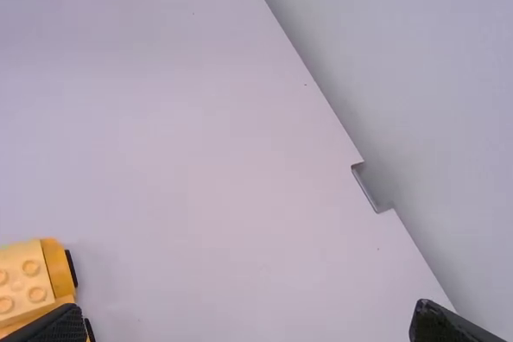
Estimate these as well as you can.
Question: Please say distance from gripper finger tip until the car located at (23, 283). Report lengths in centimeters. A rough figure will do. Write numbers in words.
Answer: Sixteen centimetres

